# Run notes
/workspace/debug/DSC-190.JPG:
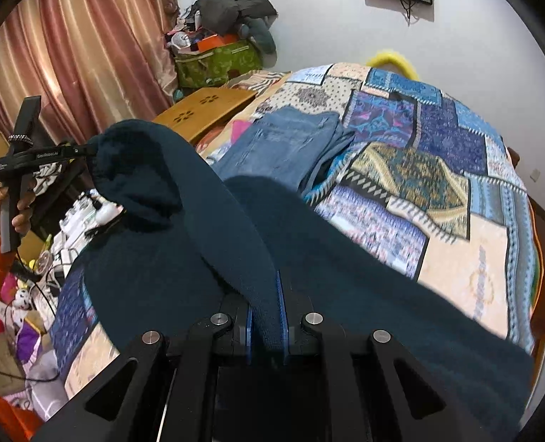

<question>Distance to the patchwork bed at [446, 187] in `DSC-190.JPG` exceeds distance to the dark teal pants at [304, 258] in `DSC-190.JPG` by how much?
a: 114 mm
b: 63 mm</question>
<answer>a</answer>
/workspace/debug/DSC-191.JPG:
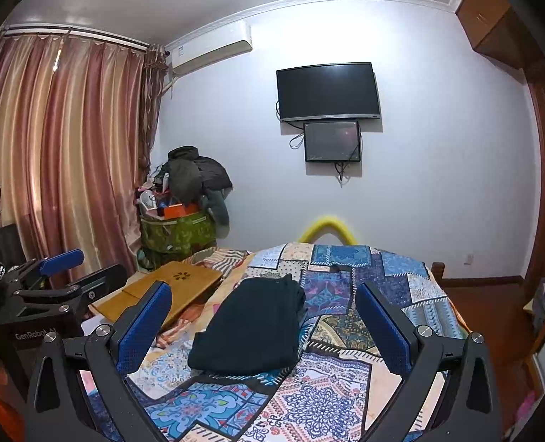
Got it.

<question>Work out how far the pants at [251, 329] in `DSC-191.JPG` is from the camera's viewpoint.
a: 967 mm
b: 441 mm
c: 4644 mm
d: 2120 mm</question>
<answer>b</answer>
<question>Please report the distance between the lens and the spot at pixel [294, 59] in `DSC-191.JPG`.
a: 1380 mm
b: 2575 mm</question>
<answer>a</answer>
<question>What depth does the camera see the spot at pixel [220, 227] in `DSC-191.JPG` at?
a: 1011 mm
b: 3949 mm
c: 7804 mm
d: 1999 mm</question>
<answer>d</answer>
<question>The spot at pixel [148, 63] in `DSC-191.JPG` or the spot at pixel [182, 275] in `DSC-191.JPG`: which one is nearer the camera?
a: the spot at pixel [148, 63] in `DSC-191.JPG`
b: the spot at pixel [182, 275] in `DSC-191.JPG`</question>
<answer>b</answer>
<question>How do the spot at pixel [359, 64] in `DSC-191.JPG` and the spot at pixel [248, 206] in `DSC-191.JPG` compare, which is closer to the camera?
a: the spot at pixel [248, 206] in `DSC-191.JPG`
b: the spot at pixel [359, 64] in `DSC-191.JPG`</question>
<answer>b</answer>
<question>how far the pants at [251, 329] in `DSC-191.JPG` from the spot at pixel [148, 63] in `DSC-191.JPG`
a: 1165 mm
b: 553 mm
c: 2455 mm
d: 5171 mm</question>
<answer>c</answer>
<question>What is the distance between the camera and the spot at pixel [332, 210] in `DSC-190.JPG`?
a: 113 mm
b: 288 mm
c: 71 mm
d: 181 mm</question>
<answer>b</answer>
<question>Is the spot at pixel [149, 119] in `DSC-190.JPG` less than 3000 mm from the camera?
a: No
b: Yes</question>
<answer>b</answer>
